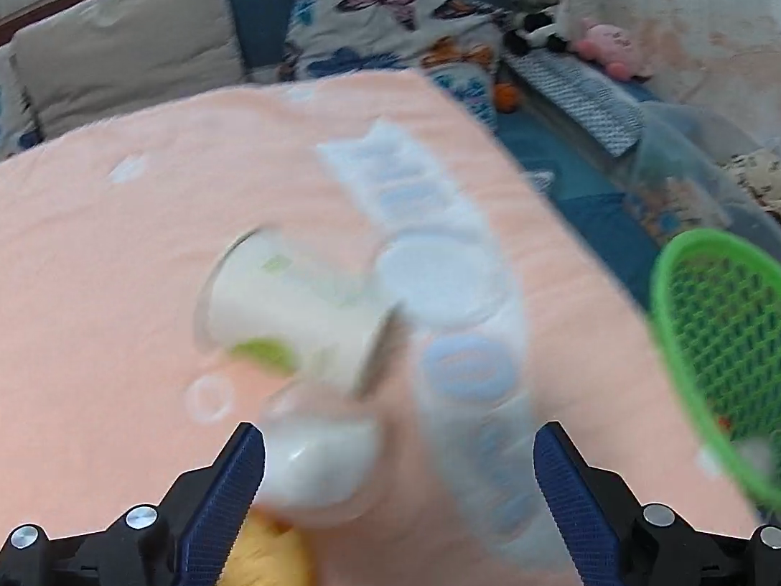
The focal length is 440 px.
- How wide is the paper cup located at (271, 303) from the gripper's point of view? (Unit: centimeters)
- 5.7 cm
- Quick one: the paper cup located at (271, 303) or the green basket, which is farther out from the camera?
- the green basket
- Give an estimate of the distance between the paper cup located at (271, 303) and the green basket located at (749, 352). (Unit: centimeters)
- 48.7 cm
